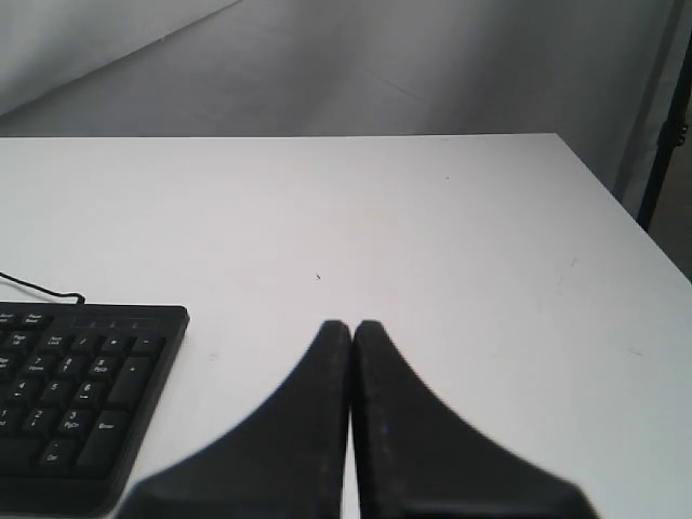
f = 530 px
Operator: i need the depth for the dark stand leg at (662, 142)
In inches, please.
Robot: 33.4 in
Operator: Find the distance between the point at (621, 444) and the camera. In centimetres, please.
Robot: 30.6 cm
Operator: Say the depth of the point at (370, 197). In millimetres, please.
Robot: 550 mm
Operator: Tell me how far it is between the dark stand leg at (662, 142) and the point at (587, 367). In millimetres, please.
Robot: 644 mm
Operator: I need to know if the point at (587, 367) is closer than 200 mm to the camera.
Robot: No
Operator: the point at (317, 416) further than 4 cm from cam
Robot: Yes
